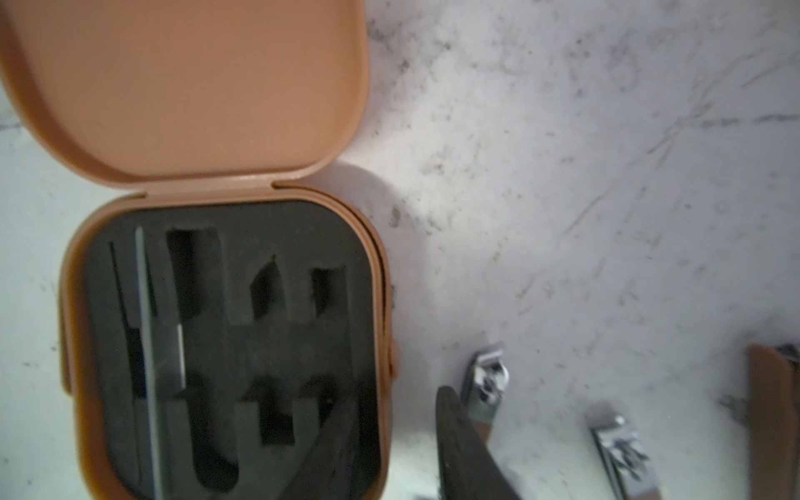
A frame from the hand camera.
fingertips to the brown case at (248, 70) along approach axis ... 3.2 cm
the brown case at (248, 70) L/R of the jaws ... left
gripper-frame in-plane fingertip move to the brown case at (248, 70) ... left by 4.4 cm; up by 9.4 cm
